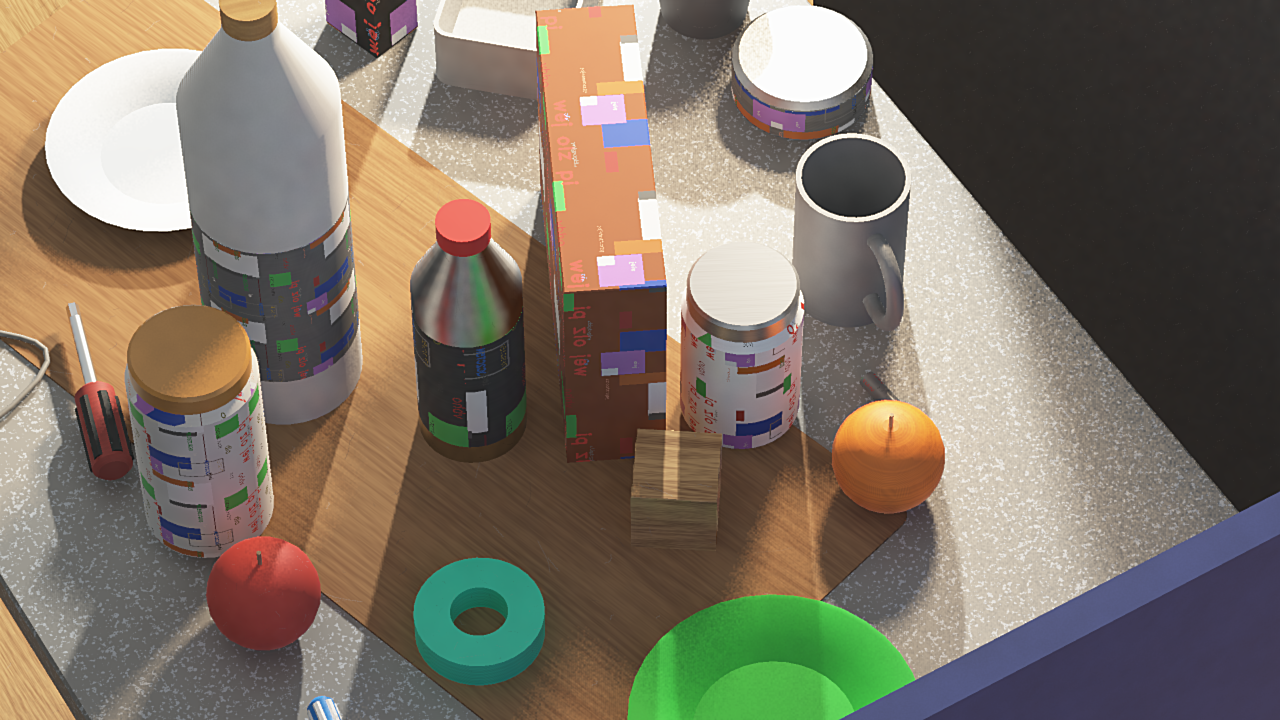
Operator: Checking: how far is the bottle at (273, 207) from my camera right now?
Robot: 230 cm
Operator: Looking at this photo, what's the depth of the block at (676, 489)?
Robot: 237 cm
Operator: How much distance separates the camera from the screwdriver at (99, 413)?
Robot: 243 cm
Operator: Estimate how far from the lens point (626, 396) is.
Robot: 239 cm
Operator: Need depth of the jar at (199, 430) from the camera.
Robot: 230 cm
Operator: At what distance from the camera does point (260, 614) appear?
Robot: 232 cm
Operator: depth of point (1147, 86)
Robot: 263 cm
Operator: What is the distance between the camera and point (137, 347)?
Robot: 230 cm
